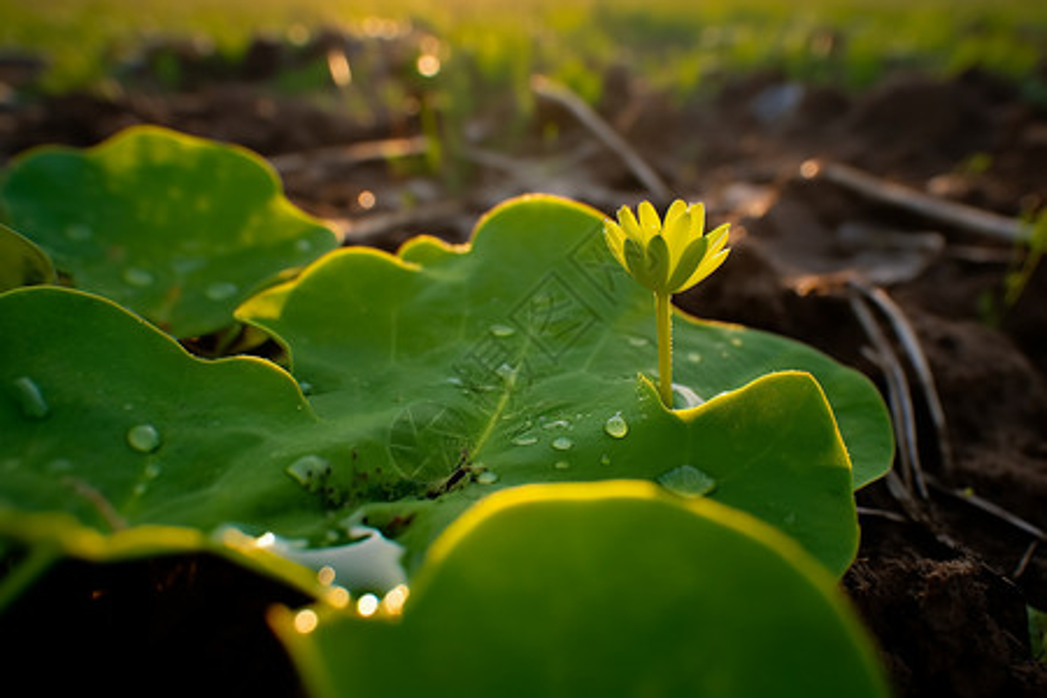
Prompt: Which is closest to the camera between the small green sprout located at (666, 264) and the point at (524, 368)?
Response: the small green sprout located at (666, 264)

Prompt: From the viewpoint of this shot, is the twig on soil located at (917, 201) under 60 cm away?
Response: yep

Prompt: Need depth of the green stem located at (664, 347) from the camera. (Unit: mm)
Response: 187 mm

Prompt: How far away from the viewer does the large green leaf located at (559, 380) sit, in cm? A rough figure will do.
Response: 21 cm

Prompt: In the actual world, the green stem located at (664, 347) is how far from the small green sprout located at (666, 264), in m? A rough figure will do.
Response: 0.02 m

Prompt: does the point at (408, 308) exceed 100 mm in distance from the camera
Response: yep

